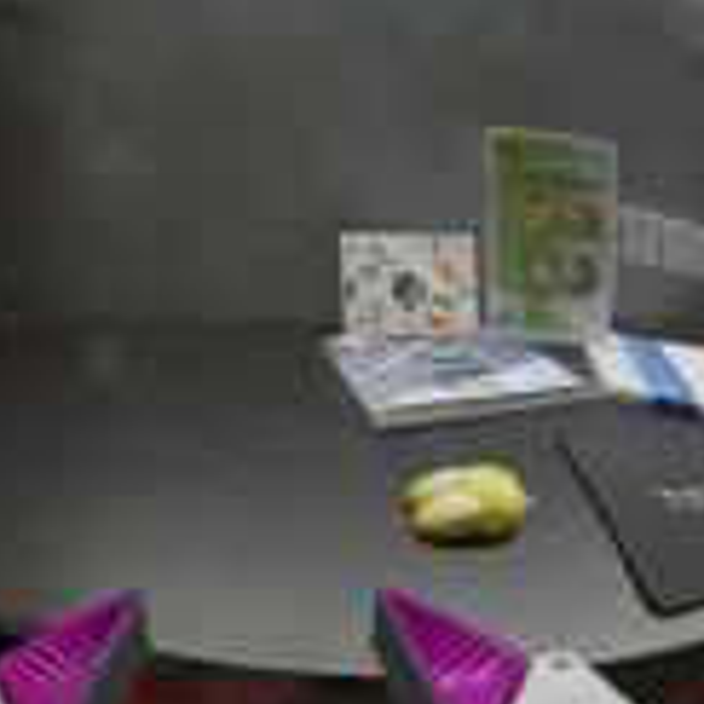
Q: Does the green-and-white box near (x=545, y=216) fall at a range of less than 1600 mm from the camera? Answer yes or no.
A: Yes
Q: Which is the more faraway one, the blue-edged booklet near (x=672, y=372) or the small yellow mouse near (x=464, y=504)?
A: In this photo, of the blue-edged booklet near (x=672, y=372) and the small yellow mouse near (x=464, y=504), the more distant one is the blue-edged booklet.
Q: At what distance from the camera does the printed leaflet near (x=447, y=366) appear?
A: The distance from the camera to the printed leaflet near (x=447, y=366) comes out to 639 mm.
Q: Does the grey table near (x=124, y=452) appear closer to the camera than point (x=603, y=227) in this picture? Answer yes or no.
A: Yes
